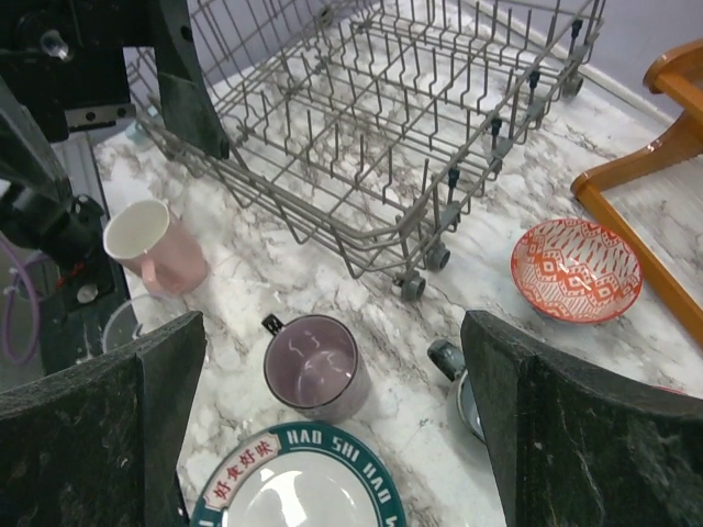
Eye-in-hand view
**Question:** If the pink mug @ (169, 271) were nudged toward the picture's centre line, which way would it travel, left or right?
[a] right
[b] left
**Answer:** a

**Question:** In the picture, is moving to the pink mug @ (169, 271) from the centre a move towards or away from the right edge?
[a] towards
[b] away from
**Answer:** b

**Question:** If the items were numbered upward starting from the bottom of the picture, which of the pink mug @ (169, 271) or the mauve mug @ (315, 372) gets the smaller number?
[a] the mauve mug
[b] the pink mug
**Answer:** a

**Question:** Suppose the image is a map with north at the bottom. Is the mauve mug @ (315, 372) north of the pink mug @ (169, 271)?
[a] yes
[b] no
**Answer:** a

